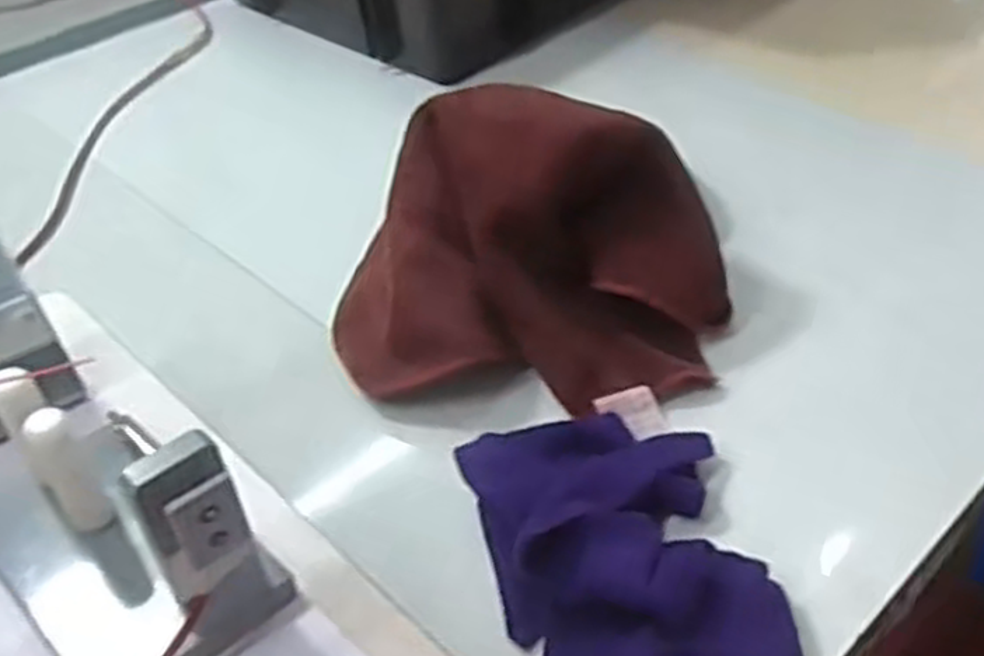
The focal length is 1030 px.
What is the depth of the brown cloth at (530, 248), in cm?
53.0
